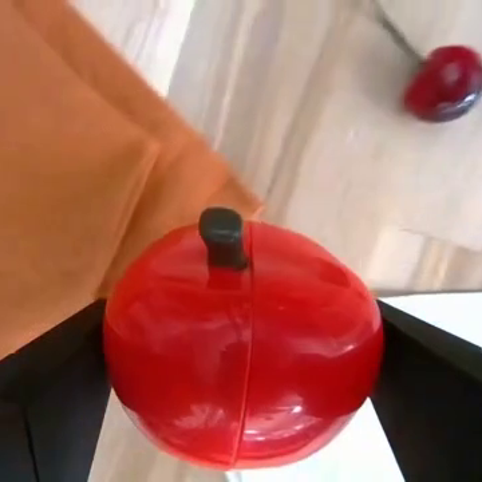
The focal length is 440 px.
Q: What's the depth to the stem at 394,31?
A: approx. 151 mm
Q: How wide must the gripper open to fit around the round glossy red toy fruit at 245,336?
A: approx. 52 mm
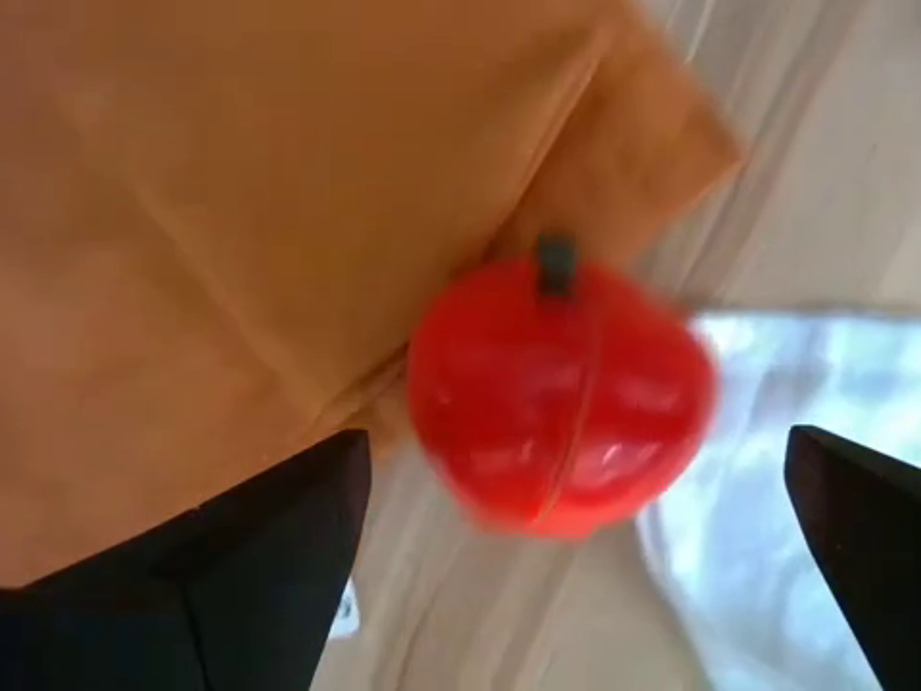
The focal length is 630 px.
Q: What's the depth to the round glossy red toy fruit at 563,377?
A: approx. 105 mm
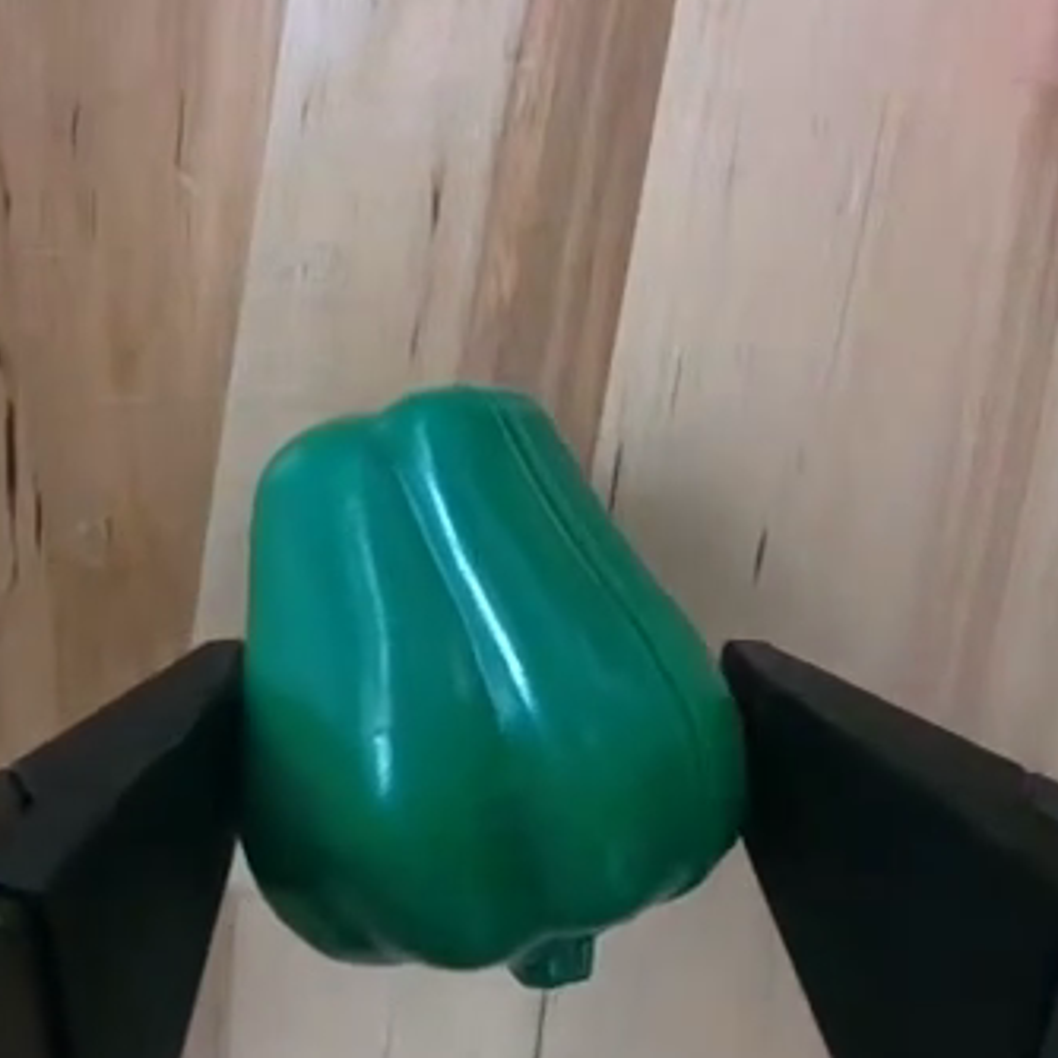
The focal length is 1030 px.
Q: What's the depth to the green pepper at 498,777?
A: approx. 85 mm
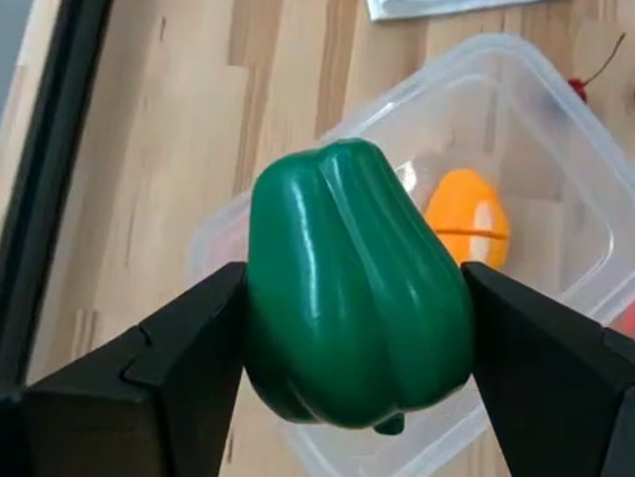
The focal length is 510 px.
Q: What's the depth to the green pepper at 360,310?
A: approx. 85 mm
